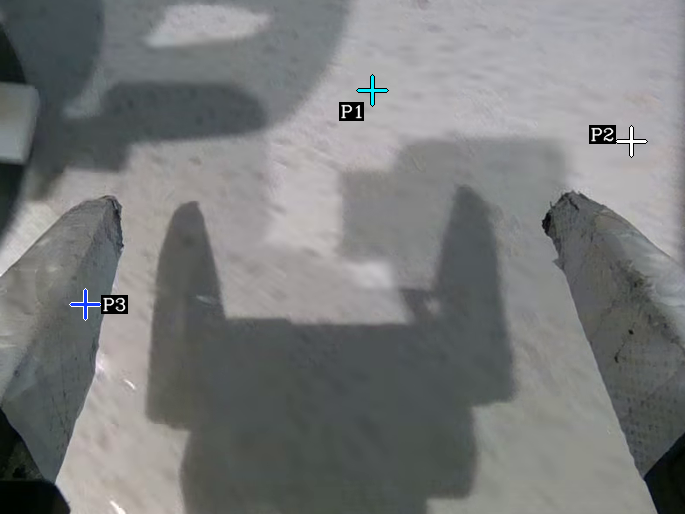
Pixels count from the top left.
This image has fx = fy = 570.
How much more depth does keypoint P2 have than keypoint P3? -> Approx. 9.1 centimetres.
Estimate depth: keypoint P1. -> Approx. 18.9 centimetres.
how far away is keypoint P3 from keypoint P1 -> Approx. 12.5 centimetres.
